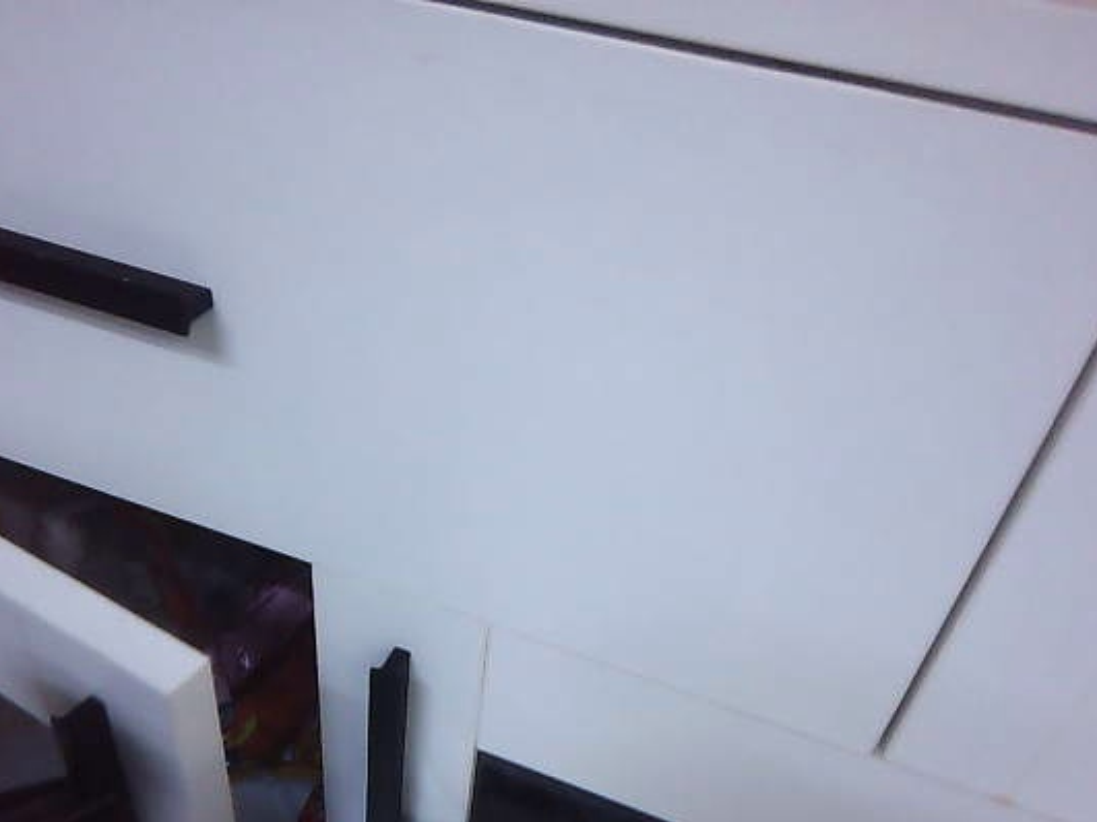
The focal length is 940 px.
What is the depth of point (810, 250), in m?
0.207
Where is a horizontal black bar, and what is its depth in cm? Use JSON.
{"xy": [77, 277], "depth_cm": 27.2}
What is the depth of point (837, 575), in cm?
25.4
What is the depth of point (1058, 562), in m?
0.228
